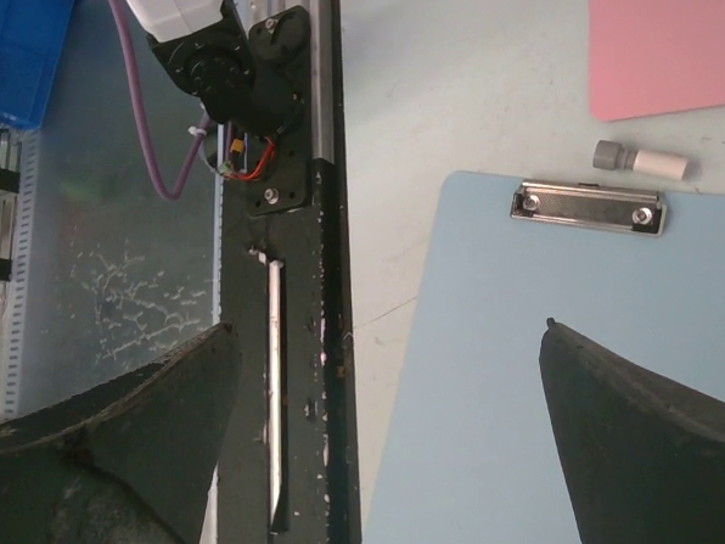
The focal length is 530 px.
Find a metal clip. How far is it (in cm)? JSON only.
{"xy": [585, 205], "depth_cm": 35.1}
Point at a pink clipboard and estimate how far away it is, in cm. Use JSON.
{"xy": [711, 41], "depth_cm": 33.3}
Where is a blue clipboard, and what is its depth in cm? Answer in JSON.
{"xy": [661, 296], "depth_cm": 32.6}
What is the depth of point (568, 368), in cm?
12.5
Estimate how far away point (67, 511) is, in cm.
6.9
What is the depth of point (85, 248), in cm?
61.6
